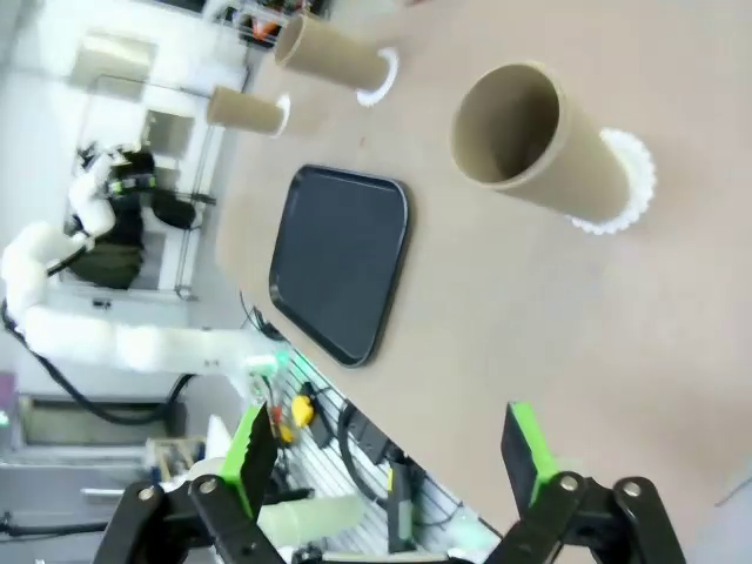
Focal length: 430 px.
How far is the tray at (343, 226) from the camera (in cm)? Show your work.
Physical size ~ 26.4 cm
Edges: (317, 343), (357, 173)
Size in the image = sqrt((357 - 317)**2 + (343 - 173)**2) = 175 px
Depth = focal length * physical size / size in the image = 430 * 26.4 / 175 = 64.9 cm
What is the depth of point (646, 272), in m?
0.30
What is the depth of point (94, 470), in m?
2.89
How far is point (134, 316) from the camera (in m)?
3.91
